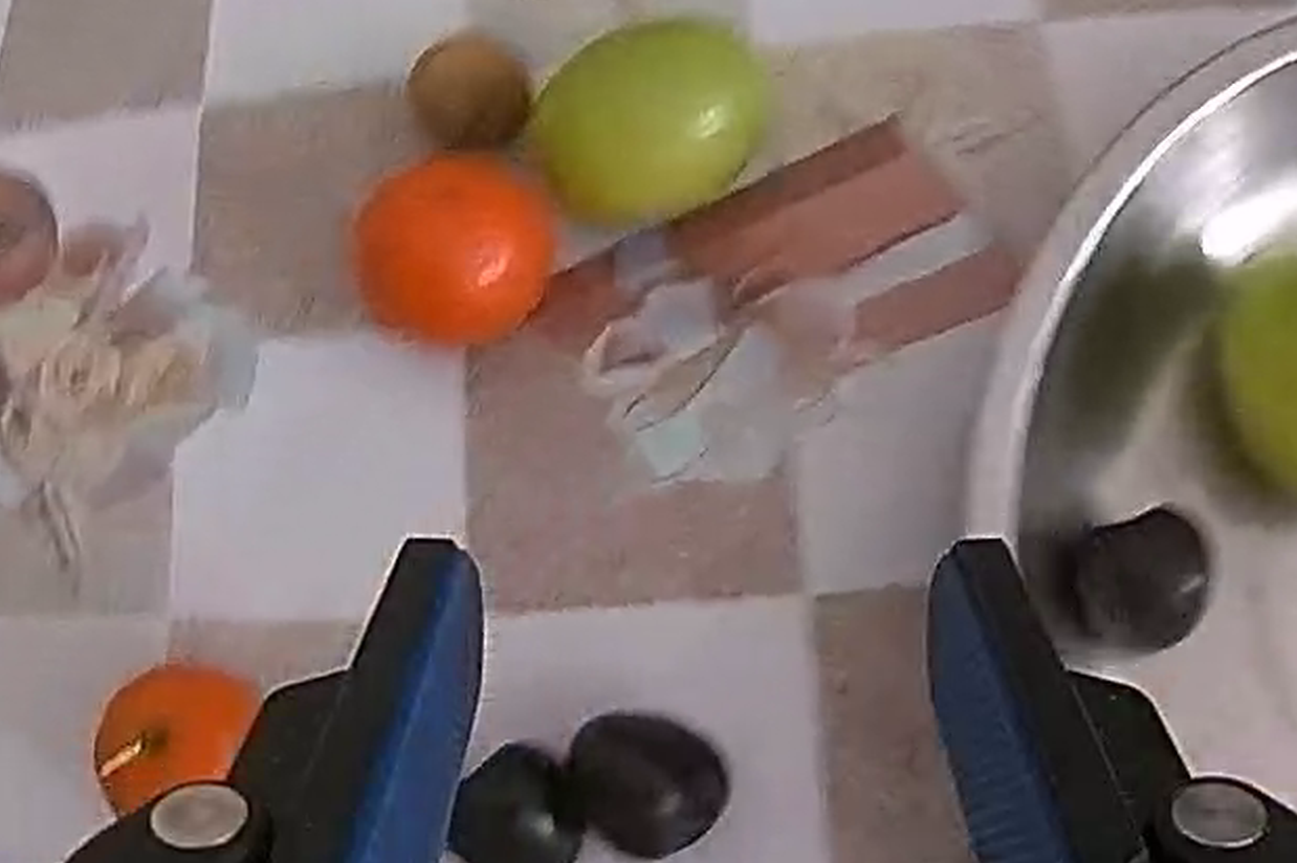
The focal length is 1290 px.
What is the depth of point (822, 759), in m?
0.23
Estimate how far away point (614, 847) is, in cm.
20.8
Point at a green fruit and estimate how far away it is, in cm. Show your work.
Location: (648, 124)
Endpoints: (546, 173), (759, 66)
Size in the image = sqrt((759 - 546)^2 + (173 - 66)^2) = 238 px
Actual size ≈ 4.7 cm
Distance from the camera = focal length * actual size / size in the image = 1290 * 4.7 / 238 = 25.5 cm
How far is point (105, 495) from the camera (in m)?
0.26
